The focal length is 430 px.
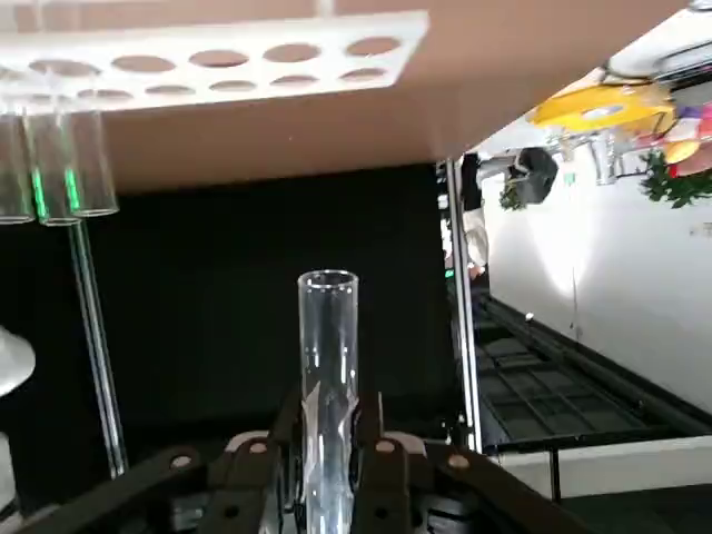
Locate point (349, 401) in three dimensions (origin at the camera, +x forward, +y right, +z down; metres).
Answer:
(0.137, -0.003, 0.041)

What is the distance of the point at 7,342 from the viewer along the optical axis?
0.724 metres

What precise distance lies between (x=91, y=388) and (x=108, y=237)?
473mm

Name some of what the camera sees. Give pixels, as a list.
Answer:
- clear glass test tube (328, 379)

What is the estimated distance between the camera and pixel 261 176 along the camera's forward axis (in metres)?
1.210

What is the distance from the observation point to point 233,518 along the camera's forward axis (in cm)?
7.6

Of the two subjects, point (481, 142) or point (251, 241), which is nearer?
point (481, 142)

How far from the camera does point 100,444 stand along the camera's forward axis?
134.5 centimetres

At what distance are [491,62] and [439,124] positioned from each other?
294 millimetres

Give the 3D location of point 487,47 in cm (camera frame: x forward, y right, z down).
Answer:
(43.5, 13.2, -22.9)

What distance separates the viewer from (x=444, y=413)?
1.373 metres

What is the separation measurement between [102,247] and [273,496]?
4.671 ft

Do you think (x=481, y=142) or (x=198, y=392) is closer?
(x=481, y=142)

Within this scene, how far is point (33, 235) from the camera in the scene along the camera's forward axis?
1.266 metres

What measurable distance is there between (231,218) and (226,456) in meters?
1.273

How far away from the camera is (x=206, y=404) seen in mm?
1375

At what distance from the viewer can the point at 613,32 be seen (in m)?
0.430

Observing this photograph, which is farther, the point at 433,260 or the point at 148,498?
the point at 433,260
